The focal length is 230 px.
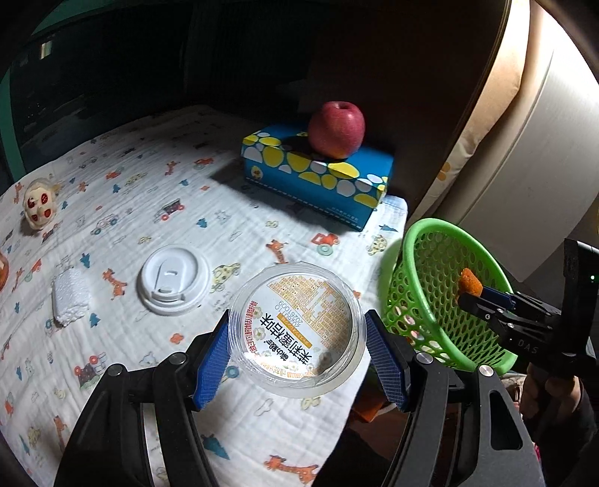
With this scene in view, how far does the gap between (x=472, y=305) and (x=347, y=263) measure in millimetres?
169

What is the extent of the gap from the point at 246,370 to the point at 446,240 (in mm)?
396

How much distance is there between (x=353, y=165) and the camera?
307 millimetres

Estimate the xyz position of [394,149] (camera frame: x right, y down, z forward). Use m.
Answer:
(0.178, -0.196, 0.371)

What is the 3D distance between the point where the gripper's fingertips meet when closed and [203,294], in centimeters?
14.7

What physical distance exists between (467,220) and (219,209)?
0.679 m

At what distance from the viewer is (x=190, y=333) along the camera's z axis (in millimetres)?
208

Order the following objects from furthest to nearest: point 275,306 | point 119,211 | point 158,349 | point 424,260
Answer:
1. point 424,260
2. point 119,211
3. point 158,349
4. point 275,306

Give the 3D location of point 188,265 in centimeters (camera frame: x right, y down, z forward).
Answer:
(-12.4, 1.2, 23.8)

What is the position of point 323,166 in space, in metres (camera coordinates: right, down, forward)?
(0.033, -0.119, 0.292)

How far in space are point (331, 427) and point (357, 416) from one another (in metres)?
0.335

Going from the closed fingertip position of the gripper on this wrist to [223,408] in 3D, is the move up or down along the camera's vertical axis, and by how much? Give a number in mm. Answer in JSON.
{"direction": "down", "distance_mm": 105}

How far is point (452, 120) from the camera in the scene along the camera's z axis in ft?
0.913

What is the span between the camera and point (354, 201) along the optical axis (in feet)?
1.025

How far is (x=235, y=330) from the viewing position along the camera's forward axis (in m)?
0.101

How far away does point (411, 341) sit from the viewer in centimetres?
25.2

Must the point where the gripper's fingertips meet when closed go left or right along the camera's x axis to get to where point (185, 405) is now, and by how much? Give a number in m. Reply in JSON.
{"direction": "left", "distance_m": 0.033}

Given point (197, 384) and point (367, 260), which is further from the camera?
point (367, 260)

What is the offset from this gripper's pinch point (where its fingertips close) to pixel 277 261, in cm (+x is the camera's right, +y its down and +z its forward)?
(-2.6, -2.7, 15.5)

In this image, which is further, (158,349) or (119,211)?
(119,211)

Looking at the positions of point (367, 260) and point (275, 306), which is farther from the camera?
point (367, 260)

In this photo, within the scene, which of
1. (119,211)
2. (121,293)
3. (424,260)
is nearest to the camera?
(121,293)

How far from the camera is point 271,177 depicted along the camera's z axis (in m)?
0.349

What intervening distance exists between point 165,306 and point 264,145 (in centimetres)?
25.3

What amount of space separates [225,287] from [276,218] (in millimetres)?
133

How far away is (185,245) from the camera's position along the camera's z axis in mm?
252

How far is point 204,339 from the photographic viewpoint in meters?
0.086
